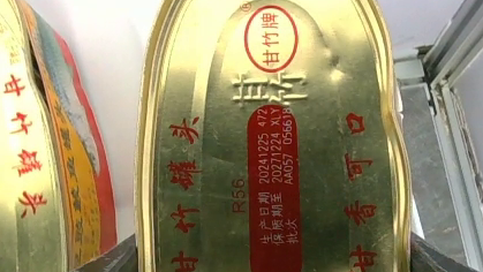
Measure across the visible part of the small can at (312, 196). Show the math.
Physical size ≈ 6.9 cm
Edges: (136, 199), (410, 195)
Size in the image = √((410 − 136)² + (199 − 195)²) = 274 px
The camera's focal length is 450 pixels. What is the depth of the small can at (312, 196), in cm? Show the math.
Distance = focal length × physical size / size in the image = 450 × 6.9 / 274 = 11.3 cm
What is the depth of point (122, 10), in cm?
18.0
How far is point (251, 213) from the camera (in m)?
0.113
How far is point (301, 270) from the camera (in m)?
0.113
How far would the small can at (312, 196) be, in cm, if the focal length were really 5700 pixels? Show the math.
Distance = focal length × physical size / size in the image = 5700 × 6.9 / 274 = 143.5 cm
